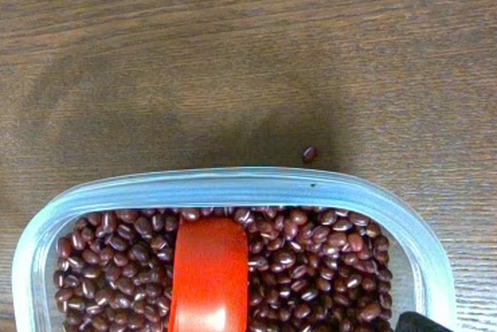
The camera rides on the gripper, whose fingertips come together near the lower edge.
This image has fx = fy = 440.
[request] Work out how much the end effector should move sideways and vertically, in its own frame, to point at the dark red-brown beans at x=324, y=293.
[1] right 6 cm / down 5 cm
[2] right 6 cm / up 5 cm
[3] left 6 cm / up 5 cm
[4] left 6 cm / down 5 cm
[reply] [1]
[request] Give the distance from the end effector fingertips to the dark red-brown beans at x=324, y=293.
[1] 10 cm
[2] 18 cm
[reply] [1]
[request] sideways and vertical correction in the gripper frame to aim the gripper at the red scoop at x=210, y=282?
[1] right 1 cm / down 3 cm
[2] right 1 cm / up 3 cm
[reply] [1]
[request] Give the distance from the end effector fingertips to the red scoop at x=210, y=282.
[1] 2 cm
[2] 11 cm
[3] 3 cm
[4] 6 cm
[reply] [4]
